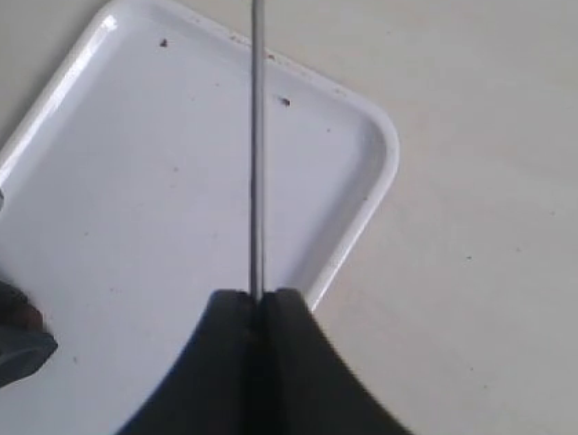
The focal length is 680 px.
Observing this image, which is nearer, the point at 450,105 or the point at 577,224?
the point at 577,224

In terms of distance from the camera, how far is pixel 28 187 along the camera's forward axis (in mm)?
372

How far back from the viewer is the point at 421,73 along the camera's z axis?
33.6cm

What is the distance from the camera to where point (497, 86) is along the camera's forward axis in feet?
1.07

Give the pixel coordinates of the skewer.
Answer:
(255,151)

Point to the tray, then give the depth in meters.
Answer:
(335, 165), 0.335 meters

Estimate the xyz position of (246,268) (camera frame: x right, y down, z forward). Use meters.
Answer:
(-0.021, 0.025, 0.335)

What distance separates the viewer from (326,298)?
32.4cm

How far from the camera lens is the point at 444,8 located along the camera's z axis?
0.34m

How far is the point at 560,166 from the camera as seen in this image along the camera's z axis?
1.026ft

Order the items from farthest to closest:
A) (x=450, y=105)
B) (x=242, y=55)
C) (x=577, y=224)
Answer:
1. (x=242, y=55)
2. (x=450, y=105)
3. (x=577, y=224)

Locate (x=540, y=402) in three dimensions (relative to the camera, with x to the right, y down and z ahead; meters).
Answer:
(0.102, 0.075, 0.296)

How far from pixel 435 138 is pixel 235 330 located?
24.6cm

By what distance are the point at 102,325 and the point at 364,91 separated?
17.7 cm

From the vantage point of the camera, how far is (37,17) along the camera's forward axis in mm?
397

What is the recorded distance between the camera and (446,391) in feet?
1.00

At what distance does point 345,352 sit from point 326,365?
0.23m

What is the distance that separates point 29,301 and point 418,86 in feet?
0.75

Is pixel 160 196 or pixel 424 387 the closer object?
pixel 424 387
